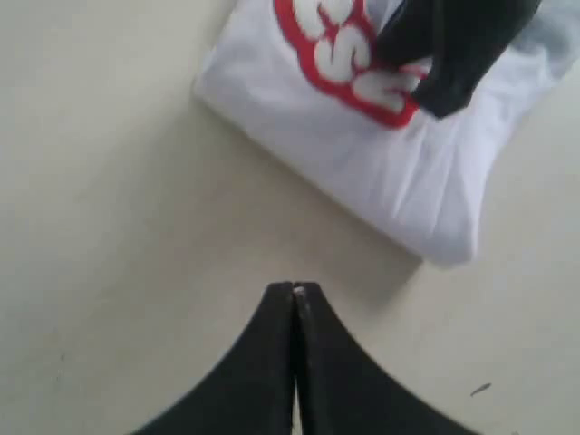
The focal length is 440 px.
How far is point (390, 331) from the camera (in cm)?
28.9
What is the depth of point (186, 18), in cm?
33.1
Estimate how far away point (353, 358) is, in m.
0.08
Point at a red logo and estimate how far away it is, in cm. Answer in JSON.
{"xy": [331, 33], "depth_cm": 31.4}
